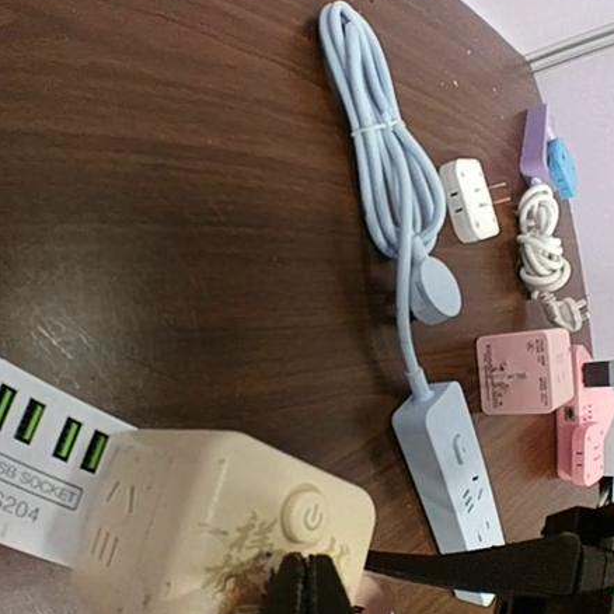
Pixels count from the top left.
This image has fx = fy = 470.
If arms enter from the left and right edges of the photo and the nearer arm always does the grasp, should the right arm take the blue power strip at x=452, y=470? -> yes
For a grab at the centre of this view, which way should the robot correct to get the pink adapter at x=526, y=374, left or right? -> right
Rotating the picture 90 degrees counterclockwise, which would sit farther right, the pink adapter at x=526, y=374 or the blue power strip at x=452, y=470? -> the blue power strip
